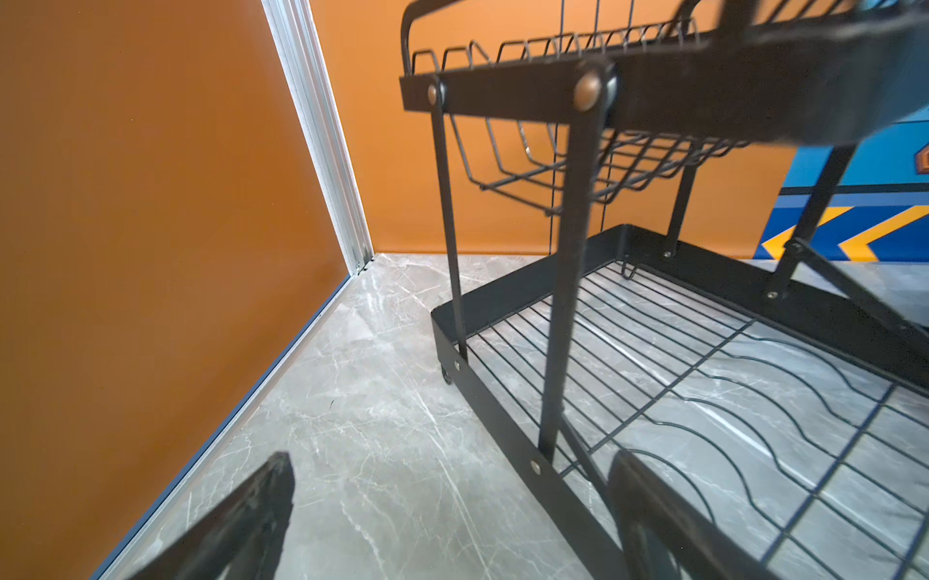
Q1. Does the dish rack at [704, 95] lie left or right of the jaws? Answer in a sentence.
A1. That's right.

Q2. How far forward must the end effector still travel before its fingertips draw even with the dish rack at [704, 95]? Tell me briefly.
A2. Approx. 22 mm.

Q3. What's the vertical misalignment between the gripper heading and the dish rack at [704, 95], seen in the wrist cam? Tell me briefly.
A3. 90 mm up relative to the gripper axis.

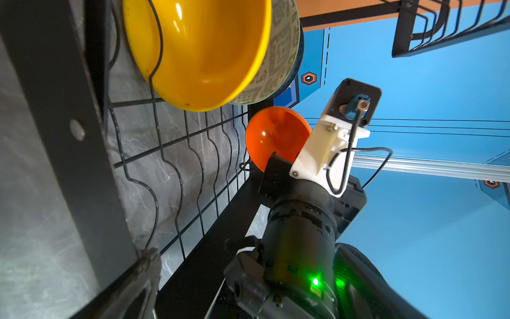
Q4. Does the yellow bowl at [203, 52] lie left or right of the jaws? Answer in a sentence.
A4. That's left.

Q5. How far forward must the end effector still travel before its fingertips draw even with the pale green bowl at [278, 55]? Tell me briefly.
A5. Approx. 152 mm.

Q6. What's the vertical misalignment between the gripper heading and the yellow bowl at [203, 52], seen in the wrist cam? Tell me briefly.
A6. 93 mm up relative to the gripper axis.

